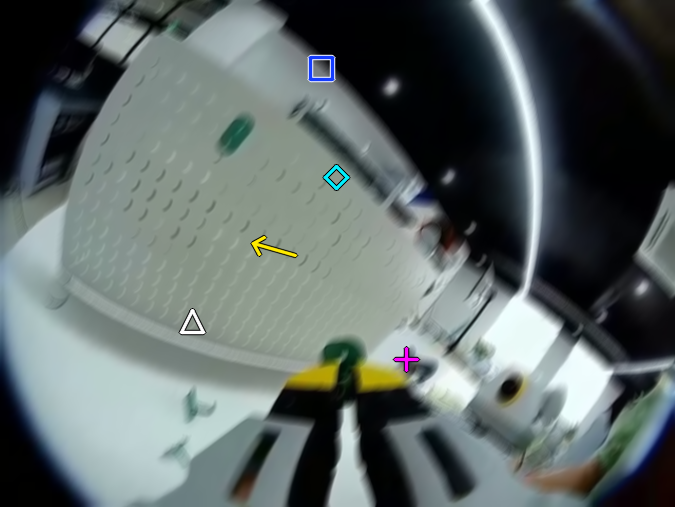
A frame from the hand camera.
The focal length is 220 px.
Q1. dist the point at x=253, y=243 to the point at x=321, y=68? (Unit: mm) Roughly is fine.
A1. 2915 mm

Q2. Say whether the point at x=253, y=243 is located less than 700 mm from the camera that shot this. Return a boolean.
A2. True

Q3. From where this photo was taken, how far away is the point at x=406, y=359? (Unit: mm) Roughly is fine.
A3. 817 mm

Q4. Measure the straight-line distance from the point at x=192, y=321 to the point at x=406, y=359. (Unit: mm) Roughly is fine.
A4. 793 mm

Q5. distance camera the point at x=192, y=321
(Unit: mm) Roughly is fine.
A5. 279 mm

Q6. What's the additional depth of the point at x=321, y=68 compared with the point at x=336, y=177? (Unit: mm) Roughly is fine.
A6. 1720 mm

